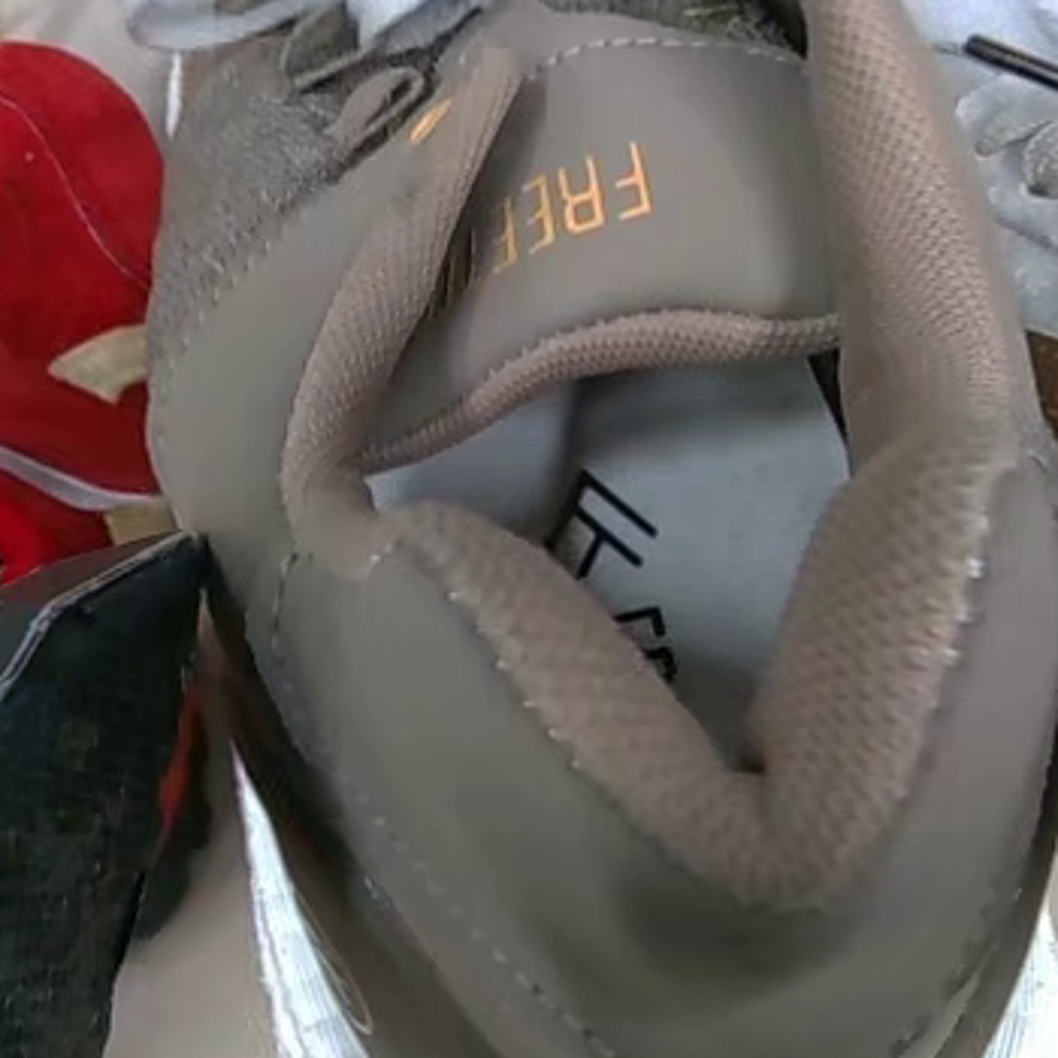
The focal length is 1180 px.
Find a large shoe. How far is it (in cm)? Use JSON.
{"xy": [651, 702], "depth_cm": 6.3}
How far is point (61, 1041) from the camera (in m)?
0.07
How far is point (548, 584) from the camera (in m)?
0.07
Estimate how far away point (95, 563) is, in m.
0.09
